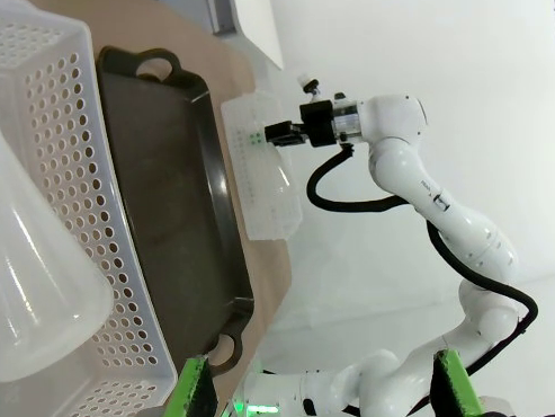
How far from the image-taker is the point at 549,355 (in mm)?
1655

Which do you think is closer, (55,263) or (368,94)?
(55,263)

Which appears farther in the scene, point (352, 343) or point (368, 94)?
point (352, 343)

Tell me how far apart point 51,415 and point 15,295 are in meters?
0.14

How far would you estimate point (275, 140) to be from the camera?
76.6 centimetres

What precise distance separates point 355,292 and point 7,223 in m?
1.72

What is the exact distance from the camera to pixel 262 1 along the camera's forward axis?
51.73 inches

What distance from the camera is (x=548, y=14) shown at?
4.421 feet

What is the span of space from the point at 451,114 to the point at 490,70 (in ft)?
0.84

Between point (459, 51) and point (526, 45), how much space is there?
1.026 ft

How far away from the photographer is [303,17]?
1.53 metres

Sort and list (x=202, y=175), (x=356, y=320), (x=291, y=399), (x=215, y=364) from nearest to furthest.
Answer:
(x=215, y=364), (x=202, y=175), (x=291, y=399), (x=356, y=320)

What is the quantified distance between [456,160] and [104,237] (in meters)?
1.56

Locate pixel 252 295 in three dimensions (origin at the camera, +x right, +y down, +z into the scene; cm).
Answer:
(-4.2, 14.5, 67.0)

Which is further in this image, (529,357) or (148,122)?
(529,357)

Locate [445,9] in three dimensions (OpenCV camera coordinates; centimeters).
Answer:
(65.7, -81.8, 142.3)

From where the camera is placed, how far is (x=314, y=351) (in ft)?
6.18

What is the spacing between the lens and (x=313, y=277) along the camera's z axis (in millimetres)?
1805

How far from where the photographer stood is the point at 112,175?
0.895 feet

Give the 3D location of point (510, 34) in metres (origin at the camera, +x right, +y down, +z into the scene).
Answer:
(0.945, -0.745, 1.397)

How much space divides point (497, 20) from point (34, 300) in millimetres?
1789

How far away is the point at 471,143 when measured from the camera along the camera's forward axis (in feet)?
5.03

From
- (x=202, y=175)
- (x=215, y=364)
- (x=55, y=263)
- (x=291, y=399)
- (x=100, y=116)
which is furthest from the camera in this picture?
(x=291, y=399)
